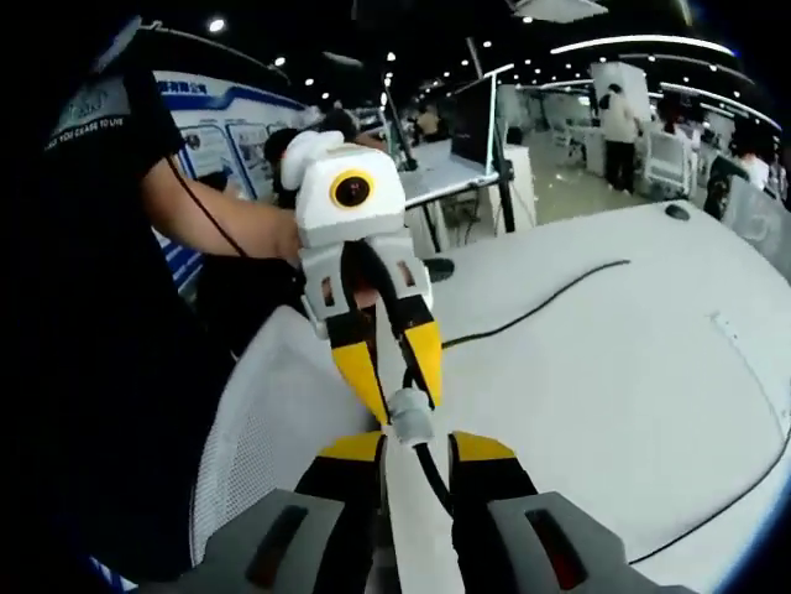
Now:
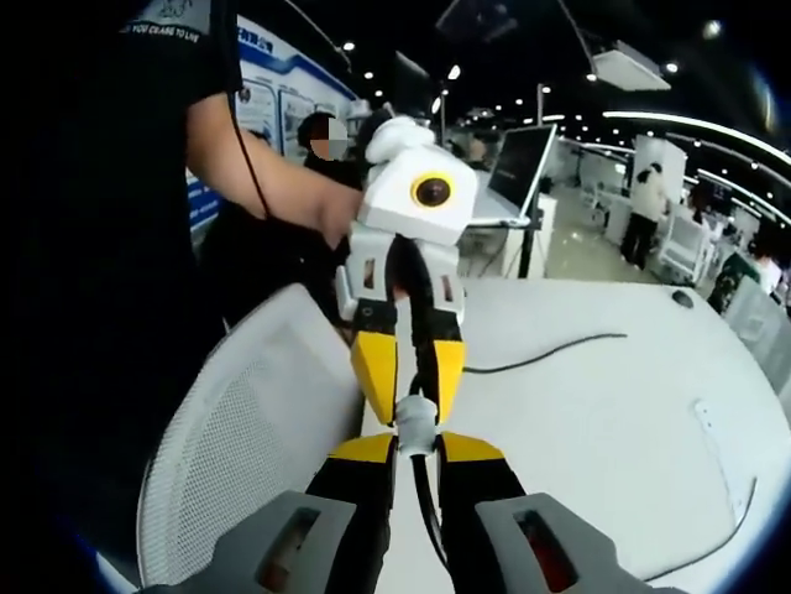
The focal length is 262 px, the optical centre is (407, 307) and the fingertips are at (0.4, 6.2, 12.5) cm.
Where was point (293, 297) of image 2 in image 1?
[283, 320]
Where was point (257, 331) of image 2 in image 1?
[259, 361]
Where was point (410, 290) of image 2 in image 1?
[378, 286]
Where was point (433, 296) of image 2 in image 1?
[394, 286]
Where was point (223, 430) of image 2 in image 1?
[250, 462]
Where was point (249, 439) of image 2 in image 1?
[274, 469]
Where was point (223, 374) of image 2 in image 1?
[237, 411]
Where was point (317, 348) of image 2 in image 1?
[319, 361]
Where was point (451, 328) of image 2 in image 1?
[419, 312]
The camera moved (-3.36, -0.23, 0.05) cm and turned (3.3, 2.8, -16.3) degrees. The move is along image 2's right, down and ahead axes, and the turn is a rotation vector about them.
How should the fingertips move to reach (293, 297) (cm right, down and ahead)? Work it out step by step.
Match in image 1: (283, 320)
Lens distortion: too large to triangulate
Estimated depth ≈ 30.0 cm
Right of the camera ≈ -14.0 cm
Down from the camera ≈ -1.2 cm
From the fingertips = (right, down, depth) - fingertips = (-14.0, -1.2, 30.0) - (0.4, 6.2, 12.5) = (-14.4, -7.4, 17.5) cm
Would closing now pinch that exact spot? no
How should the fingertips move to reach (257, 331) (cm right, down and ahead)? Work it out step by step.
Match in image 1: (259, 361)
Lens distortion: too large to triangulate
Estimated depth ≈ 25.2 cm
Right of the camera ≈ -16.4 cm
Down from the camera ≈ 2.6 cm
From the fingertips = (right, down, depth) - fingertips = (-16.4, 2.6, 25.2) - (0.4, 6.2, 12.5) = (-16.8, -3.6, 12.7) cm
Would closing now pinch that exact spot? no
